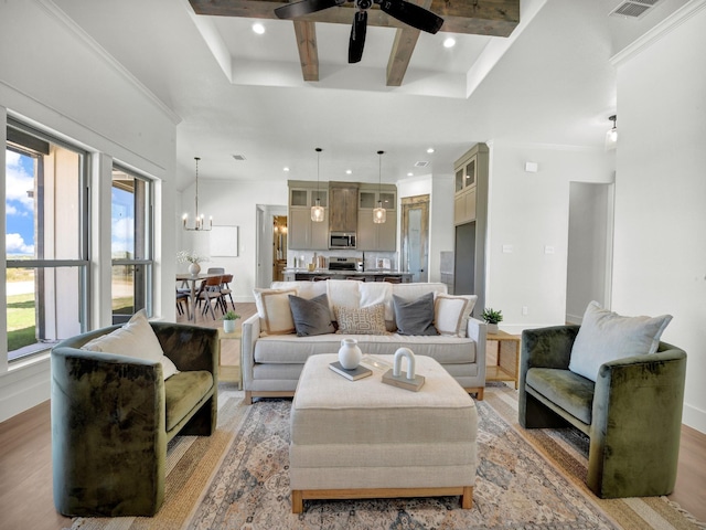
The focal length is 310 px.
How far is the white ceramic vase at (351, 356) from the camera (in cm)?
168.7
